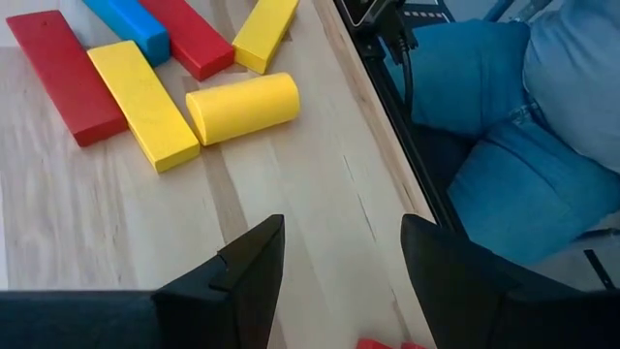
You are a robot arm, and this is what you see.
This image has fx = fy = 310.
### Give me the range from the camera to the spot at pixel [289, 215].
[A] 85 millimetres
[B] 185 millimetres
B

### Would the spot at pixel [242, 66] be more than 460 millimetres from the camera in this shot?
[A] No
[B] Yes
A

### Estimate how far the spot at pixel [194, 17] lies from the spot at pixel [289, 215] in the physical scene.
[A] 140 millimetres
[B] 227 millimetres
A

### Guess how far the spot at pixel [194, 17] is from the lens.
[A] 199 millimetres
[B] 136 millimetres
A

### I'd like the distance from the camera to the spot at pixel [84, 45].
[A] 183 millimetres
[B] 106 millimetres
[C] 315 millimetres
A

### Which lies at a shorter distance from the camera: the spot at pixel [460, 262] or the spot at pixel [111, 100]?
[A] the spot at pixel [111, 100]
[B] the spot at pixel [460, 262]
B

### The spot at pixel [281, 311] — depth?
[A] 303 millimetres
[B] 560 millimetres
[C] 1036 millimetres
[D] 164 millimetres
D

